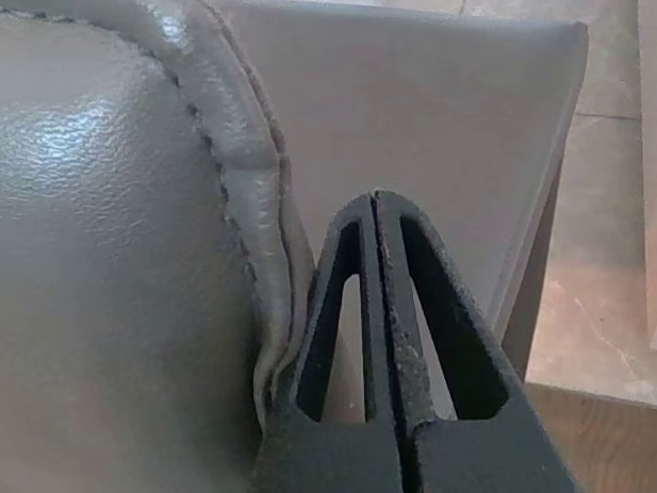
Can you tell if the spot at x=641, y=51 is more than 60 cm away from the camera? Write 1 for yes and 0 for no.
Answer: 1
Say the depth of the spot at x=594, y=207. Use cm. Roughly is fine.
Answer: The camera is 112 cm from the spot at x=594, y=207.
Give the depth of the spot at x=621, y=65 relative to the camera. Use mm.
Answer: Around 1373 mm.
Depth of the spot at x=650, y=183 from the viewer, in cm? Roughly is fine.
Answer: Somewhere near 107 cm.
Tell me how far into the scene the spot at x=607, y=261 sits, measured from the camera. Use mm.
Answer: 1039 mm.
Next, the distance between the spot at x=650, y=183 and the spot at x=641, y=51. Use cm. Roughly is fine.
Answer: I'd say 41 cm.
